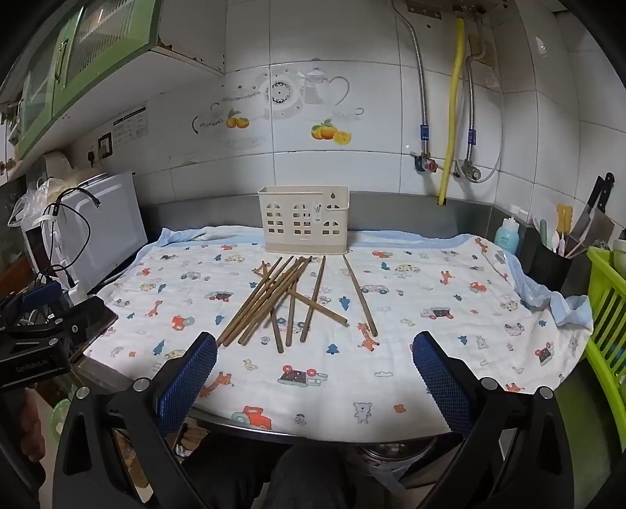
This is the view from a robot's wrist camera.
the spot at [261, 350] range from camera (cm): 31.2
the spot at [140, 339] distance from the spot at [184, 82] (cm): 63.7
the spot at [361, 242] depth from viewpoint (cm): 59.3
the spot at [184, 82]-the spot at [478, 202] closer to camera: spot at [184, 82]
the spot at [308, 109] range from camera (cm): 51.1
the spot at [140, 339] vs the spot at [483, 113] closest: spot at [140, 339]
